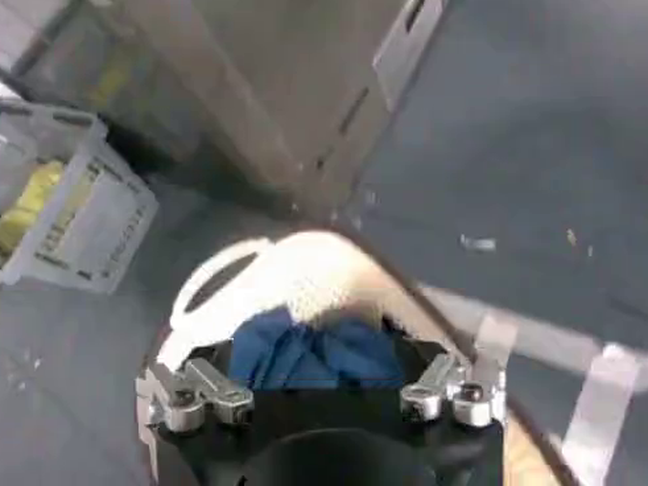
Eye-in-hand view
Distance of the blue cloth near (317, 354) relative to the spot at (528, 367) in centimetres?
Somewhere around 21.6 centimetres.
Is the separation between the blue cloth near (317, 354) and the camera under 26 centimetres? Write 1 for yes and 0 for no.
0
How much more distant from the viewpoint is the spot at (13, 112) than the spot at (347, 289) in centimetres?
The gap is 34.1 centimetres.
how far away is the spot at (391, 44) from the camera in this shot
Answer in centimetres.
That's 61.6 centimetres.
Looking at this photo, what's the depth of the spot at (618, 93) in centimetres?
The camera is 54.6 centimetres from the spot at (618, 93).
